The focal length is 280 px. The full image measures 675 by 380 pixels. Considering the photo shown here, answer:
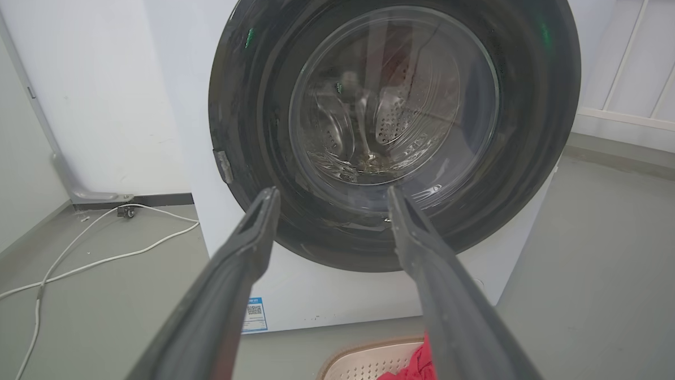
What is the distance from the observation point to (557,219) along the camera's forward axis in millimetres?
956

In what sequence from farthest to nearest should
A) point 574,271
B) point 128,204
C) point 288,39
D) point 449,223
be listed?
point 128,204
point 574,271
point 449,223
point 288,39

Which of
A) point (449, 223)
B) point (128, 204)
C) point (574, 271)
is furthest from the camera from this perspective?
point (128, 204)

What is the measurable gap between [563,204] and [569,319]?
1.854 feet

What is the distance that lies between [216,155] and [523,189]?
0.453 meters

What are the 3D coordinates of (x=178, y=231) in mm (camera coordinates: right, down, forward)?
(-587, 153, 1028)

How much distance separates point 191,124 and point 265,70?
132mm

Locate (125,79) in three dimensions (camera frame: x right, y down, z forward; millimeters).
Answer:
(-698, -363, 879)

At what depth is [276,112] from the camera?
1.187 ft

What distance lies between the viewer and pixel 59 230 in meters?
1.035

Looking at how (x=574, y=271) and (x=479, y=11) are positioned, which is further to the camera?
(x=574, y=271)

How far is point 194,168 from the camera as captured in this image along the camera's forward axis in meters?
0.406

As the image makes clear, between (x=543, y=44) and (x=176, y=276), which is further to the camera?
(x=176, y=276)

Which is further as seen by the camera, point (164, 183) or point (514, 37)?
point (164, 183)

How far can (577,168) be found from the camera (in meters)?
1.282

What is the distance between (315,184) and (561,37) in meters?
0.379

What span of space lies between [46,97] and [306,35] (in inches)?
43.49

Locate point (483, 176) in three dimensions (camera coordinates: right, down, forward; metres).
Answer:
(0.234, -0.022, 0.438)

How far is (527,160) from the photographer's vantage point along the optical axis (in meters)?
0.406

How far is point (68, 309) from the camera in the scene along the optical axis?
0.740 meters

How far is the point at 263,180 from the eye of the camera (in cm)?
39.2

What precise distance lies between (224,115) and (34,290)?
0.975 metres

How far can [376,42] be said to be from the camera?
0.362 metres
